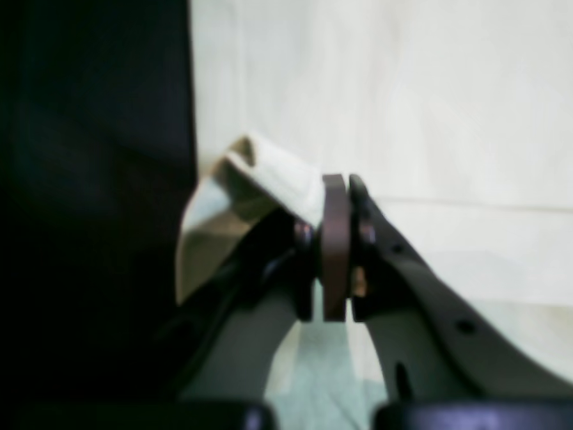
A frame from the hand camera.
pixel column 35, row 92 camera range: 15.6 cm
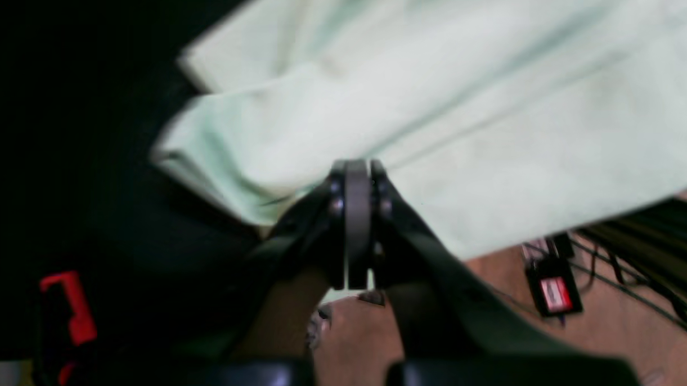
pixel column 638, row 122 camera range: 14.4 cm
